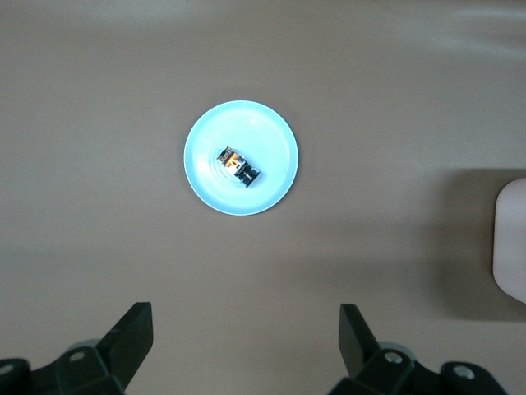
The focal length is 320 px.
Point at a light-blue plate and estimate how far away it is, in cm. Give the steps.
Location: (243, 125)
Edge pixels: (241, 100), (241, 215)
Span in the image = 215 - 100 = 115 px
True span: about 18.6 cm
Distance = focal length * true span / span in the image = 320 * 18.6 / 115 = 51.8 cm
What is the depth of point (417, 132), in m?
0.532
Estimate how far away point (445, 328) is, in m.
0.541
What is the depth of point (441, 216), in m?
0.535
